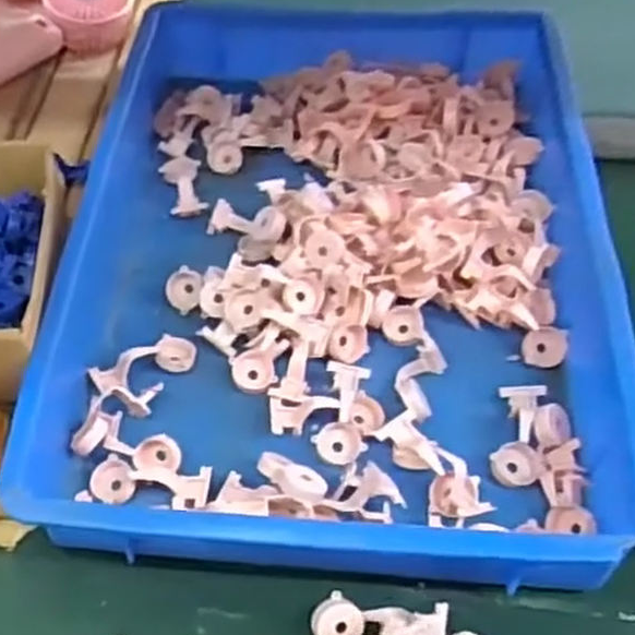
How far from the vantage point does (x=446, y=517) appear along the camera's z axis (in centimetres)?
52.1

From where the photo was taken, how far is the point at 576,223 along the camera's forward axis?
662mm

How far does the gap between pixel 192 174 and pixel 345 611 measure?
414 millimetres

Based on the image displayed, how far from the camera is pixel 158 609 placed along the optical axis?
0.49 m

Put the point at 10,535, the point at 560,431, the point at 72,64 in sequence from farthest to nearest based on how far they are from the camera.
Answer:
the point at 72,64
the point at 560,431
the point at 10,535

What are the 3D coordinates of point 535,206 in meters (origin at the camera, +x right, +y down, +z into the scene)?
(0.163, -0.081, 0.693)

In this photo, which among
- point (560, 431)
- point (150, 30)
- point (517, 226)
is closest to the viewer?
point (560, 431)

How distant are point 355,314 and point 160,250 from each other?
0.17 meters

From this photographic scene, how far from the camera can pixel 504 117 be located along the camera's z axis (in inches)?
29.84

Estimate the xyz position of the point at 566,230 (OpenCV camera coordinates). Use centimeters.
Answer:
(18.1, -6.1, 67.4)

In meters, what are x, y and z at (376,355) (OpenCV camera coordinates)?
(0.041, 0.028, 0.618)

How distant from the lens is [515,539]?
0.47 metres

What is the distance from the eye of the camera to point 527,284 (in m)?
0.64

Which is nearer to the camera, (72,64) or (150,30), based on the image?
(150,30)

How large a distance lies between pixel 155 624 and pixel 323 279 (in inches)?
10.50

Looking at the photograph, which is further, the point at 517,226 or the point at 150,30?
the point at 150,30

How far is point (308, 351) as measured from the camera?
0.60 meters

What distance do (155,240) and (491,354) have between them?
27.5 cm

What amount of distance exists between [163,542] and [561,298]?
0.35 meters

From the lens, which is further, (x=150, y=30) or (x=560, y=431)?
(x=150, y=30)

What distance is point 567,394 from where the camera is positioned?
1.981ft

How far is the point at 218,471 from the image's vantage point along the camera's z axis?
21.09 inches

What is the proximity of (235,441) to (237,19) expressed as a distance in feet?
1.51
